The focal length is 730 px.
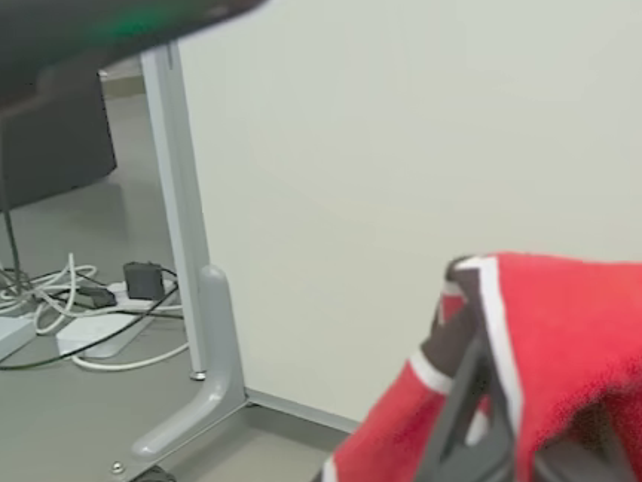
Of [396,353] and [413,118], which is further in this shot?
[396,353]

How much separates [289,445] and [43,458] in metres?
0.308

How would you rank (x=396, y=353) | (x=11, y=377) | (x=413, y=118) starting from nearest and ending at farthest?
1. (x=413, y=118)
2. (x=396, y=353)
3. (x=11, y=377)

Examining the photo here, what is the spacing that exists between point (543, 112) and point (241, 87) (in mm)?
342

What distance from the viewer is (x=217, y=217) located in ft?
3.023

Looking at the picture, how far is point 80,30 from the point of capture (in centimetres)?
11.9

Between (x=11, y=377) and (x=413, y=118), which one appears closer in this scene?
(x=413, y=118)

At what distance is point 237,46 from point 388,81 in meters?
0.184

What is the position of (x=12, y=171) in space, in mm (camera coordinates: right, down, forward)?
(-742, -162, 2096)

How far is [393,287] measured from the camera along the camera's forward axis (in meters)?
0.791

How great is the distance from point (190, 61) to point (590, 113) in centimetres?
45.2

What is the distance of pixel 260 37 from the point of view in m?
0.793

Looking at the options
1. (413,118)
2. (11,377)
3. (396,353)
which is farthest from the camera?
(11,377)

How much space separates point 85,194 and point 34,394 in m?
1.129

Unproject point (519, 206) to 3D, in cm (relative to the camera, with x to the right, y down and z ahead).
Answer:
(18.0, -3.4, 66.5)

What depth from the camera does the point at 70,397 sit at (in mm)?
1175

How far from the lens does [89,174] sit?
231.6 centimetres

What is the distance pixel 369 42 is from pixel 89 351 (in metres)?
0.807

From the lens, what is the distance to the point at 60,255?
1.827 m

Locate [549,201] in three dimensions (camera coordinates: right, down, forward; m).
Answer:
(0.202, -0.038, 0.643)

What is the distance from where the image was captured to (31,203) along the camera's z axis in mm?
2174

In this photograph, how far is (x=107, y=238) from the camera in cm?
190.1

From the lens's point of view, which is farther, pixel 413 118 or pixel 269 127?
pixel 269 127
